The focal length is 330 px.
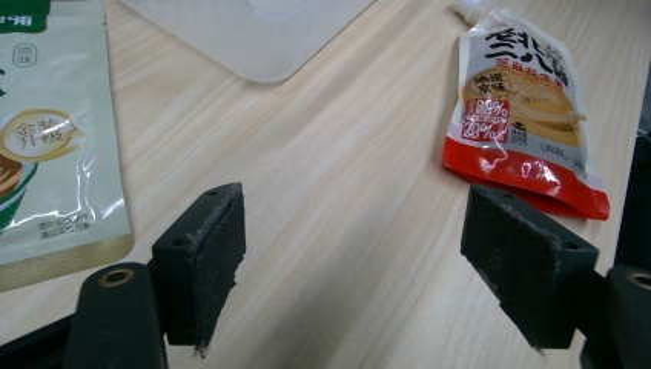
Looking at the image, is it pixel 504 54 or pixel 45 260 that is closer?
pixel 45 260

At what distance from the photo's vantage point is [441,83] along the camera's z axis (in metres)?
0.217

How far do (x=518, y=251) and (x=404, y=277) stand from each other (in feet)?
0.259

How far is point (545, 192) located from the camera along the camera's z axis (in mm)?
168

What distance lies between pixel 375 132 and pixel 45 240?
15.9cm

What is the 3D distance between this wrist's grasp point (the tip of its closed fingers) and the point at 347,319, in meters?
0.054

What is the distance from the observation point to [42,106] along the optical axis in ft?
0.504

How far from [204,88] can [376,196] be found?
0.112m

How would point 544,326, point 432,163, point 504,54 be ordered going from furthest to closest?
point 504,54, point 432,163, point 544,326

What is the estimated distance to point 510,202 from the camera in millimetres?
84

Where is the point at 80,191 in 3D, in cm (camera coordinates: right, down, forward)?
(-10.4, 0.3, 14.0)

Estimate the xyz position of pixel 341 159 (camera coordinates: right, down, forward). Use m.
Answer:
(0.008, -0.014, 0.177)

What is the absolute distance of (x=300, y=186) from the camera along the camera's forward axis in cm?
16.5

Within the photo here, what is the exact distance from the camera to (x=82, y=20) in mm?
191

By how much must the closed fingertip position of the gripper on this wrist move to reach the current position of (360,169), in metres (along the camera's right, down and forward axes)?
(0.008, -0.015, 0.061)

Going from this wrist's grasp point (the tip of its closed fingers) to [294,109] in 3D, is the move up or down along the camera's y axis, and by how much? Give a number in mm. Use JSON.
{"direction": "up", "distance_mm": 50}

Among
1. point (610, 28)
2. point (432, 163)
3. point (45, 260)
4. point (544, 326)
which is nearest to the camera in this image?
point (544, 326)

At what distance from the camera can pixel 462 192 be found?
178 mm

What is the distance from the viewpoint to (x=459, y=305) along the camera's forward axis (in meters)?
0.148

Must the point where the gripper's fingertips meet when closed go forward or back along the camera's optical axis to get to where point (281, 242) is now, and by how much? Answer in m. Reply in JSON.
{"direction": "forward", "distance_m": 0.037}

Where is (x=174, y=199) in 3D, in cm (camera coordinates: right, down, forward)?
(-6.9, 0.6, 15.2)

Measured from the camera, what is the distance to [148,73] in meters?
0.184

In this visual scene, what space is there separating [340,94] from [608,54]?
0.755 feet

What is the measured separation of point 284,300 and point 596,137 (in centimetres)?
22.0

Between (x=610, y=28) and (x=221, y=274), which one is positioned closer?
(x=221, y=274)

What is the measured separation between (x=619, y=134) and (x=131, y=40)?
313mm

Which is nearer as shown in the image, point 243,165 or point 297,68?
point 243,165
